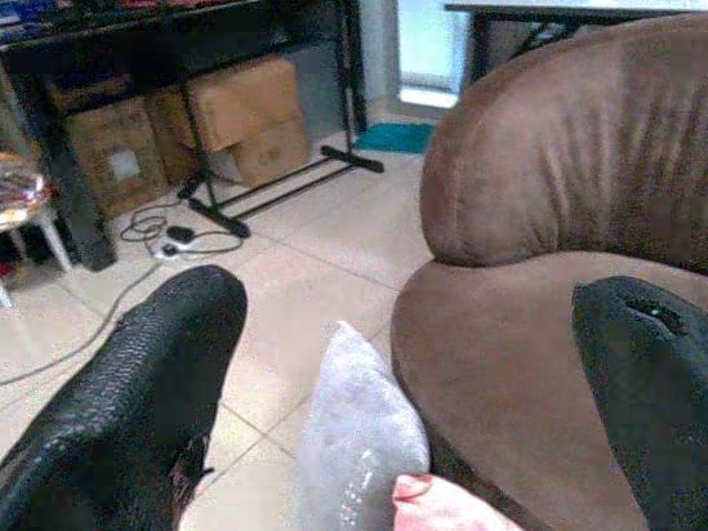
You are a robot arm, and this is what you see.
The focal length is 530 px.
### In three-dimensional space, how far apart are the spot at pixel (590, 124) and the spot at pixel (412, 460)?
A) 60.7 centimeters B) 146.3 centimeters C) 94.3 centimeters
A)

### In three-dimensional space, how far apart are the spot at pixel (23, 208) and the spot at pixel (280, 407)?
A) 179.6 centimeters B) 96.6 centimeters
B)

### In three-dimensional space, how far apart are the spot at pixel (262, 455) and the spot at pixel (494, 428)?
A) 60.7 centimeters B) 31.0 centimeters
A)

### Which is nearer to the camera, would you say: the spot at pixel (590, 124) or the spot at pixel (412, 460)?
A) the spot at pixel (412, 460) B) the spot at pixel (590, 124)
A)

